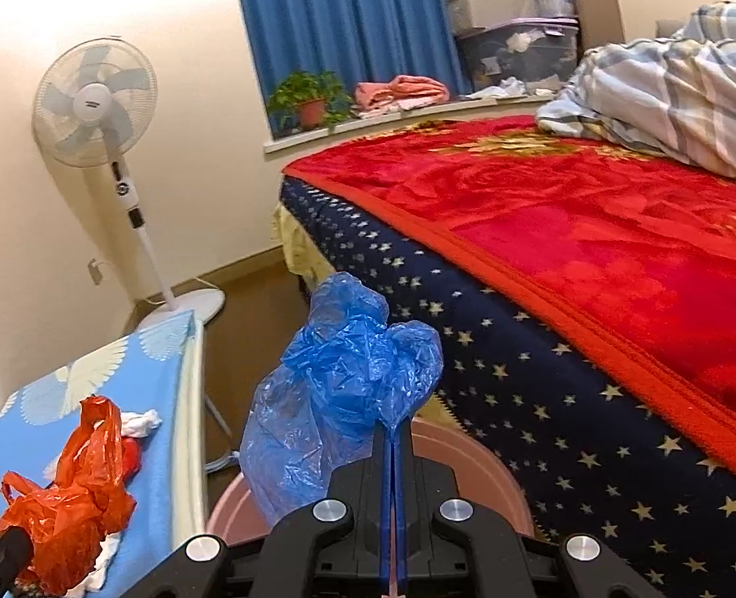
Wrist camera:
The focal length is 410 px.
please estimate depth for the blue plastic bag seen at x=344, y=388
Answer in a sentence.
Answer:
Looking through the camera, the blue plastic bag seen at x=344, y=388 is about 0.128 m away.
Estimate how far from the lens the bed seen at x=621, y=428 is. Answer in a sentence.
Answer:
The bed seen at x=621, y=428 appears at a camera distance of 0.150 m.
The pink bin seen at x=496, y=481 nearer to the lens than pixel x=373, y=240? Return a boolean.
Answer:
True
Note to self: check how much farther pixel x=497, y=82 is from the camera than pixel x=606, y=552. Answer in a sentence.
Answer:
The camera's distance to pixel x=497, y=82 is greater than its distance to pixel x=606, y=552 by 2.013 m.
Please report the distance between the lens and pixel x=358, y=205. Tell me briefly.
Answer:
Pixel x=358, y=205 lies at roughly 0.515 m from the camera.
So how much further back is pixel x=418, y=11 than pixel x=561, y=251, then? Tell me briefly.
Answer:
The range offset of pixel x=418, y=11 beyond pixel x=561, y=251 is 1.764 m.
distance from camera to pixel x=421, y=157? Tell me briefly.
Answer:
Pixel x=421, y=157 is at a depth of 0.653 m.
